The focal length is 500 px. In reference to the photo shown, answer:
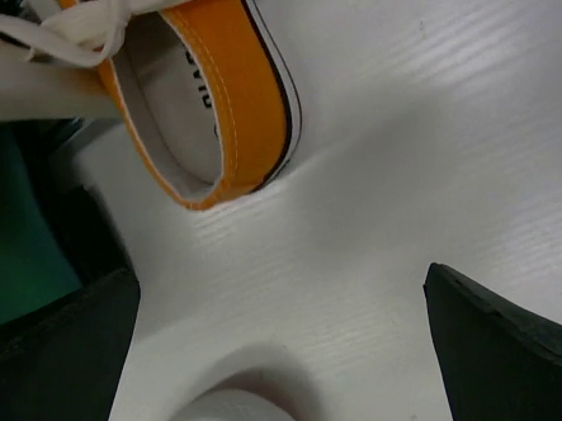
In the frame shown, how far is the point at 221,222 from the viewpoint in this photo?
25.7cm

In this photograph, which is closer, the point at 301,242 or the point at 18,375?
the point at 18,375

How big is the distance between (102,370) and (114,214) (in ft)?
0.52

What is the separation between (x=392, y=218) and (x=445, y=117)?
0.05m

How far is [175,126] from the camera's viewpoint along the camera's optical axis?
19.2 cm

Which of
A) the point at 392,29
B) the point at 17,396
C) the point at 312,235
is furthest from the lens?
the point at 312,235

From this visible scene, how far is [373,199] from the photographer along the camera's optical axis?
237 millimetres

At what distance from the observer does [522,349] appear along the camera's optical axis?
8.5cm

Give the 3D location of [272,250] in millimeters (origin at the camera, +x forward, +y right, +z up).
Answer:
(254, -4, -20)

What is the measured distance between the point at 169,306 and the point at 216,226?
0.05 metres

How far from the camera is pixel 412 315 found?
0.24 meters

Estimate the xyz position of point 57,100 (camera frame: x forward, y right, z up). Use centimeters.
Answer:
(18.7, -8.2, 4.0)

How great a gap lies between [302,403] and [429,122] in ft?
0.52

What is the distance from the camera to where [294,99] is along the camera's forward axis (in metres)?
0.22

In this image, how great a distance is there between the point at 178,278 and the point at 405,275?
0.12 meters

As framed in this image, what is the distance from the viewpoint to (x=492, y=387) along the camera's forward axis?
0.322ft

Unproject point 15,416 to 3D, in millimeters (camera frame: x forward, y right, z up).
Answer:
(87, -46, -35)

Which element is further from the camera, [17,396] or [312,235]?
[312,235]

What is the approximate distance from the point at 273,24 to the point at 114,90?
0.08 m

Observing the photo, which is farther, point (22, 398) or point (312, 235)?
point (312, 235)

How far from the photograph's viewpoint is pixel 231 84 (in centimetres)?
18.4

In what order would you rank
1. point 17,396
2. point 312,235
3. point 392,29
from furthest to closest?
1. point 312,235
2. point 392,29
3. point 17,396

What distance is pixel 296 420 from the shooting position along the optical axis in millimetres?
270
